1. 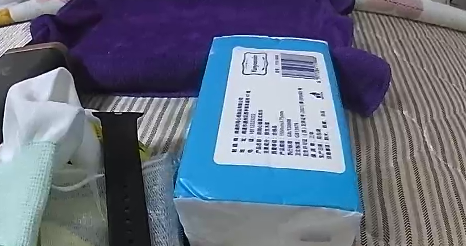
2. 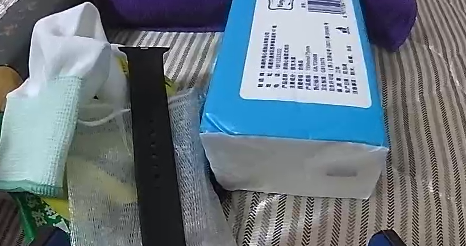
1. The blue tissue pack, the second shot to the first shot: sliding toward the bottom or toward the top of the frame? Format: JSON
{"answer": "toward the bottom"}
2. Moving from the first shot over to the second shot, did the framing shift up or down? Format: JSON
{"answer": "down"}
